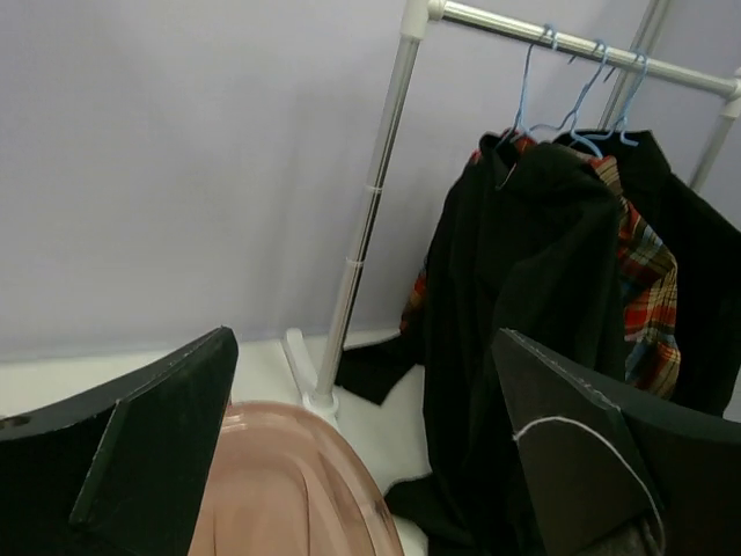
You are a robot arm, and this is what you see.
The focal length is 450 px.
Which horizontal side of the robot's hand does the translucent pinkish-brown tub at (x=290, y=489) occupy in the photo?
left
The translucent pinkish-brown tub at (x=290, y=489) is where the plaid shirt at (x=646, y=261) has to end up. Which way does it move, left or right?
left
If the plaid shirt at (x=646, y=261) is your reference, is the translucent pinkish-brown tub at (x=290, y=489) up or down in this image?
down
